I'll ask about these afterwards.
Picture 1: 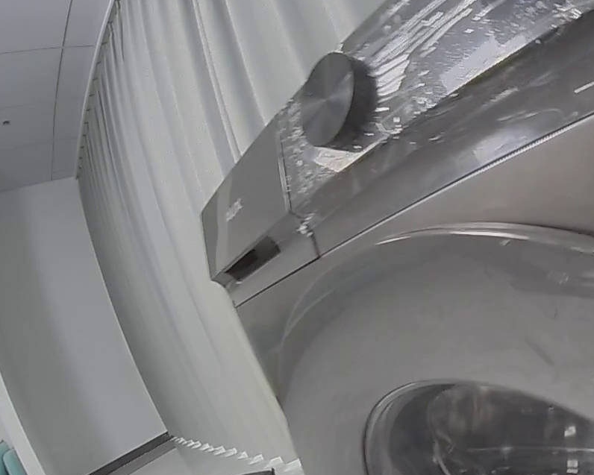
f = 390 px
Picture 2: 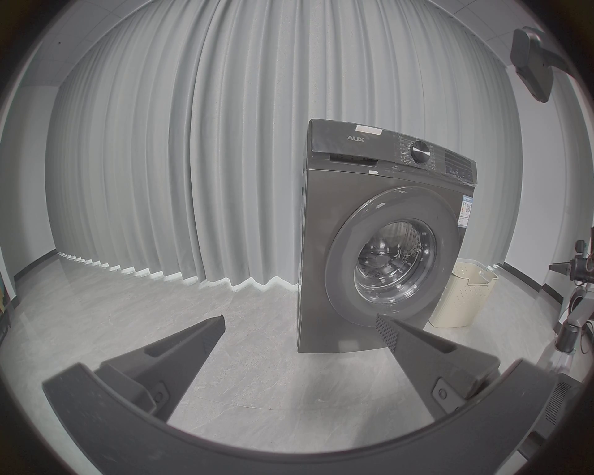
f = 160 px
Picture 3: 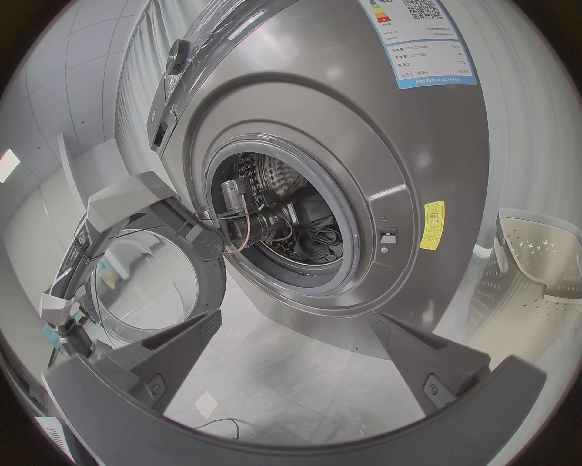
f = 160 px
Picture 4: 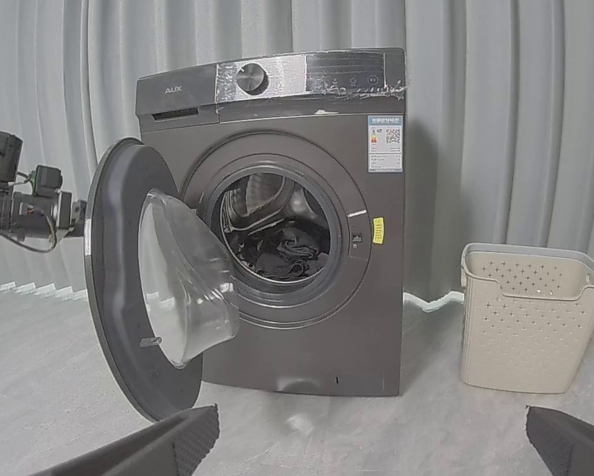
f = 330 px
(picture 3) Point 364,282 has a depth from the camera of 0.22 meters.
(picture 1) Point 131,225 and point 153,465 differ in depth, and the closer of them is point 131,225.
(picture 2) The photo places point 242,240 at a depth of 1.00 meters.
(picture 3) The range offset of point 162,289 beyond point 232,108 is 0.17 meters.
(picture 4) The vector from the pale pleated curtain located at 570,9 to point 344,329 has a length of 1.35 meters.
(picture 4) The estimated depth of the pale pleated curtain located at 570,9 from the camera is 0.78 meters.
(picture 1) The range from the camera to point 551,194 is 0.15 meters.
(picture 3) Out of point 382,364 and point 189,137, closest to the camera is point 189,137.
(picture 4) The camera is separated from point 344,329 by 0.76 meters.
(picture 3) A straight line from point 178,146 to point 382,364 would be 0.77 meters long.
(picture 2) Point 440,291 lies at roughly 0.50 meters from the camera.
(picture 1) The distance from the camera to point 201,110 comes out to 1.54 meters.
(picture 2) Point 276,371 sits 0.53 meters from the camera.
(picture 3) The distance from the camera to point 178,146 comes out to 0.25 meters.
